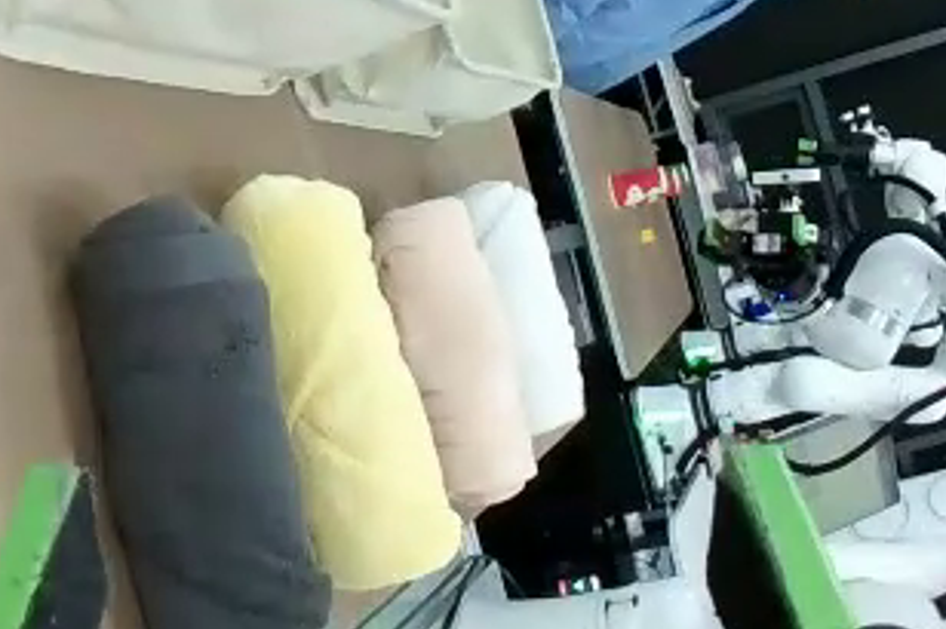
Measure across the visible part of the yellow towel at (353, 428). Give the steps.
Real span ≈ 21.8 cm
Endpoints: (274, 176), (401, 580)
Apparent span = √((401 − 274)² + (580 − 176)²) = 423 px
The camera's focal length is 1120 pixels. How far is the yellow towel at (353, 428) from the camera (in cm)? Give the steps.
Distance = focal length × real span / apparent span = 1120 × 21.8 / 423 = 57.7 cm
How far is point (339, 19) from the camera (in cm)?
56.4
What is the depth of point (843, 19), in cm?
402.7
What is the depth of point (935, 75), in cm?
389.5
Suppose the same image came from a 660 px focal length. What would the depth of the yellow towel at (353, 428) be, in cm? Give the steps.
Distance = focal length × real span / apparent span = 660 × 21.8 / 423 = 34.0 cm
